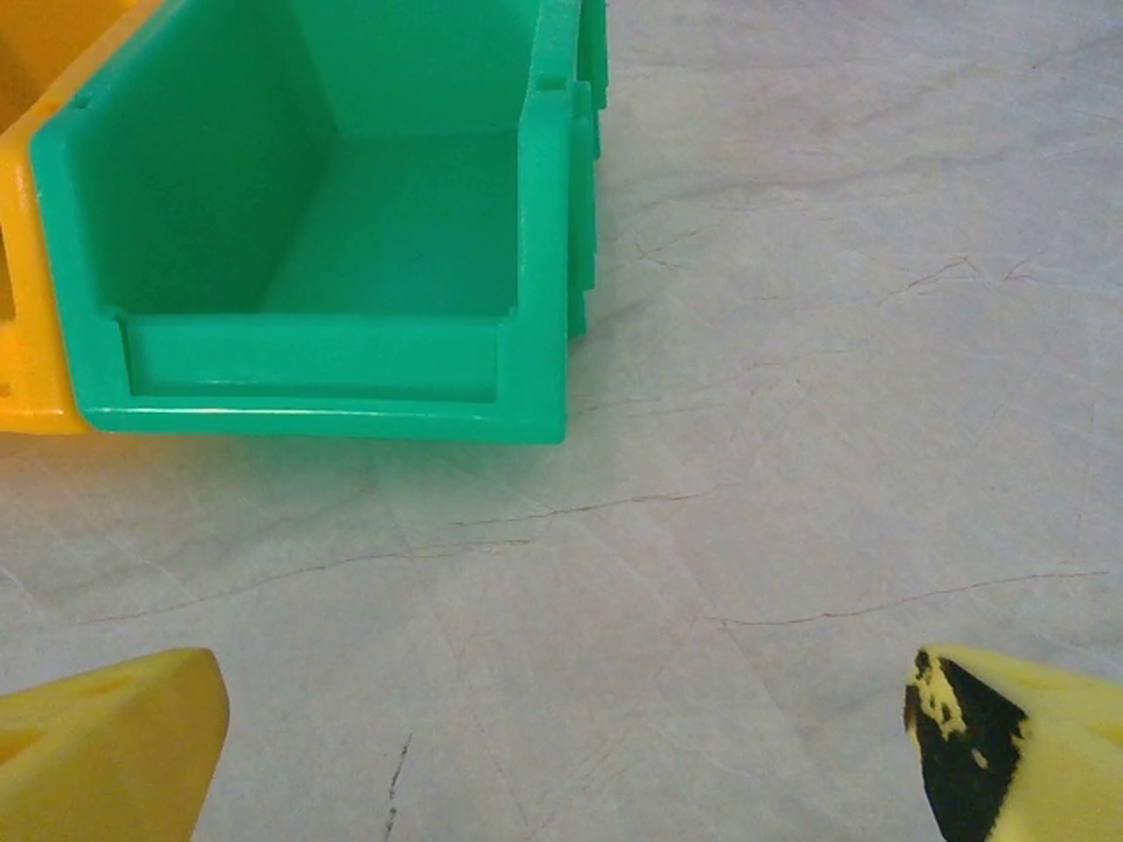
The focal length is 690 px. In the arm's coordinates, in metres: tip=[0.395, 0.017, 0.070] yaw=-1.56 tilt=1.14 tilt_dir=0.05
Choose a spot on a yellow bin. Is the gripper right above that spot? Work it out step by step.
Yellow bin: pixel (57, 42)
Going straight down, the gripper lands at: (589, 777)
Offset right in the picture ~ -0.193 m
Offset up in the picture ~ 0.249 m
Picture right, in the arm's axes = (cos(yaw), sin(yaw)) = (cos(-1.56), sin(-1.56)) = (0.011, -1.000)
Picture up, in the arm's axes = (-sin(yaw), cos(yaw)) = (1.000, 0.011)
Move = offset right * picture right + offset up * picture up = -0.193 * (0.011, -1.000) + 0.249 * (1.000, 0.011) = (0.247, 0.196) m
New position = tip + move = (0.395, 0.017) + (0.247, 0.196) = (0.642, 0.213) m
Distance to move = sqrt(0.247**2 + 0.196**2) = 0.315 m
Lined up (within 0.02 m)? 0.315 >= 0.02, so no
